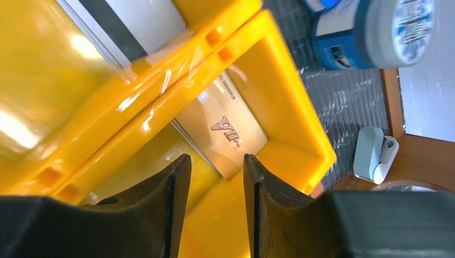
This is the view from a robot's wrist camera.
If you reflected this image in a mirror held along its side edge, would the reflection show the tan card at pixel column 217, row 124 to the left or right of the blue-lidded jar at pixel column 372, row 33? Answer: Right
Which direction, as seen by the camera, would carry the tan card at pixel column 217, row 124 away from the blue-lidded jar rather than toward it: left or right? Answer: Left
